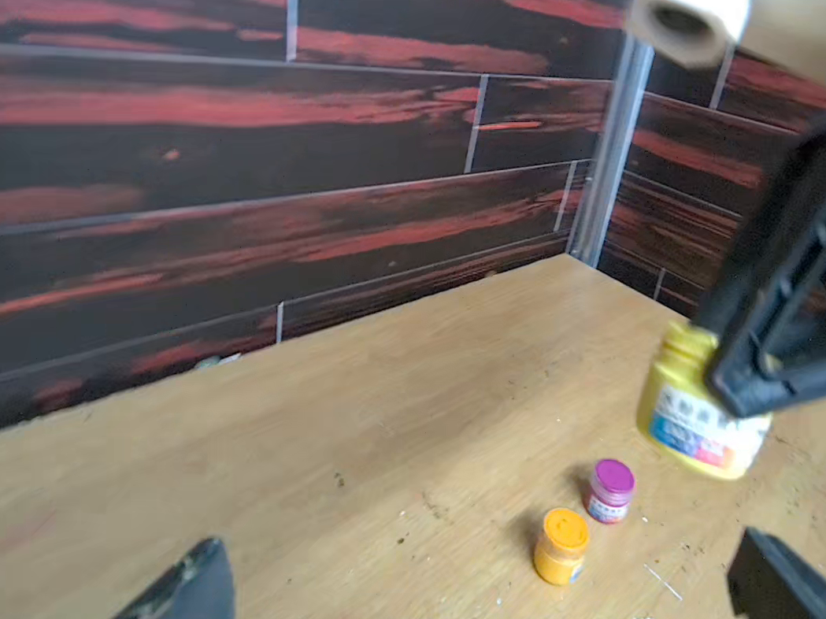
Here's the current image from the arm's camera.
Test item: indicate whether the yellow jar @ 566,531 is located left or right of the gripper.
The yellow jar @ 566,531? right.
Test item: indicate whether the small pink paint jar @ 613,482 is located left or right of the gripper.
The small pink paint jar @ 613,482? right.
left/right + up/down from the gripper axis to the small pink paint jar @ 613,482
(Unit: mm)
Shift 103 mm to the right and 234 mm down.
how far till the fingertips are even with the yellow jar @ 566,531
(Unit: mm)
177 mm from the fingertips.
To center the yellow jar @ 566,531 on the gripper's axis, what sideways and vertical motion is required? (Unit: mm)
Aligning the claw with the yellow jar @ 566,531 in the tool frame takes 59 mm to the right and 224 mm down.
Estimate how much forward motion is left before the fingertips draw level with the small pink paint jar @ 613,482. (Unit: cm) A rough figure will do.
The small pink paint jar @ 613,482: 22 cm.
